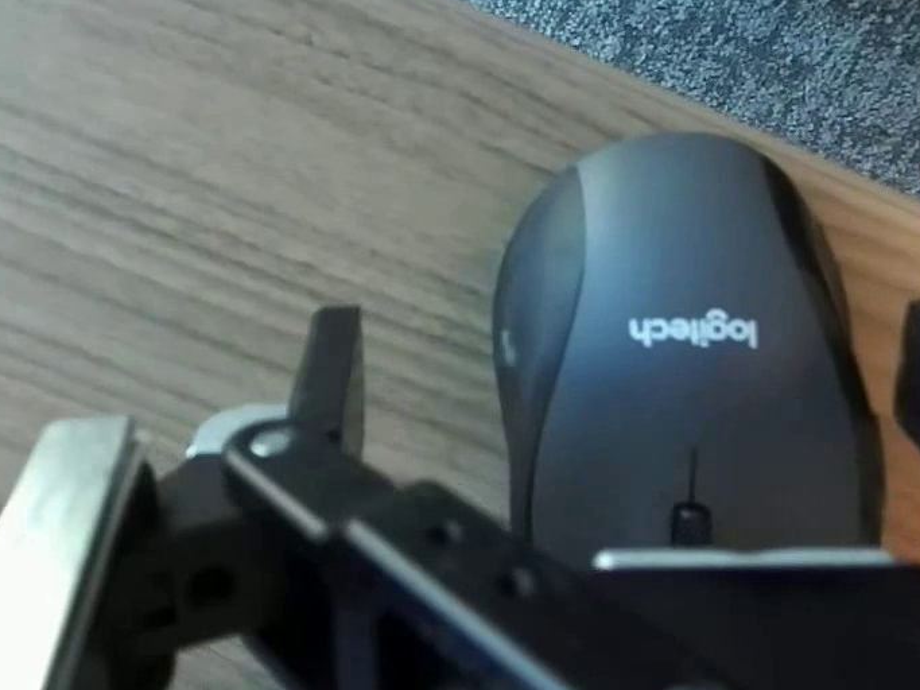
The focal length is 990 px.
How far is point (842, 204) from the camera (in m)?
0.203
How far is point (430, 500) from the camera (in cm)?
9.6
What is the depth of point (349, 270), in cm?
20.3
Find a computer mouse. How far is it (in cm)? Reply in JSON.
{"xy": [687, 333], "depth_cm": 17.0}
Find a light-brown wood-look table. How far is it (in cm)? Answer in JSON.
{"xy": [68, 90], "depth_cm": 20.4}
